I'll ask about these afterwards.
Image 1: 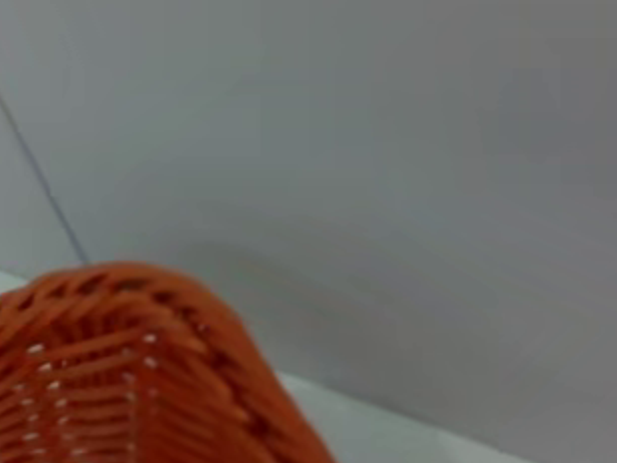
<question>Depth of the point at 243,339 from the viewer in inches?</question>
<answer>9.7</answer>
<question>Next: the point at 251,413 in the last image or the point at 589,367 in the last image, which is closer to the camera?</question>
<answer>point at 251,413 in the last image</answer>
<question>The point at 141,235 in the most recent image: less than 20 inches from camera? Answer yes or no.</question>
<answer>Yes.</answer>
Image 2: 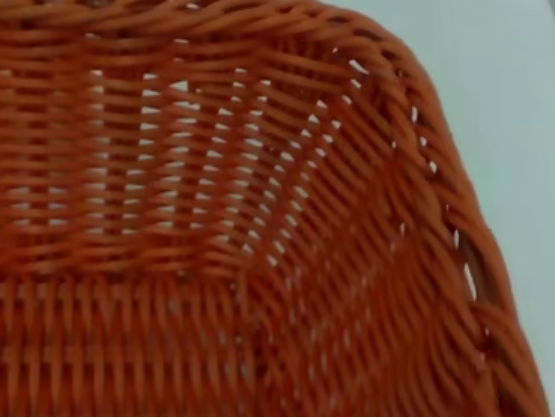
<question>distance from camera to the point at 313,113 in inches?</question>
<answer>9.8</answer>
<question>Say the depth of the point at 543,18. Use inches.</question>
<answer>19.1</answer>
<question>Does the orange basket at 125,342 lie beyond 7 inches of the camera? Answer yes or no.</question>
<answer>Yes.</answer>
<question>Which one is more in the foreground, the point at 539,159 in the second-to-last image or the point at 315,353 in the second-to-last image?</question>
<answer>point at 539,159 in the second-to-last image</answer>
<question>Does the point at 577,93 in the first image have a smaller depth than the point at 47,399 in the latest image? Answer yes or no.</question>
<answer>Yes.</answer>
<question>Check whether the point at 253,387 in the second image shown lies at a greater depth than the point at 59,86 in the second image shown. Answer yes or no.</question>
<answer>Yes.</answer>
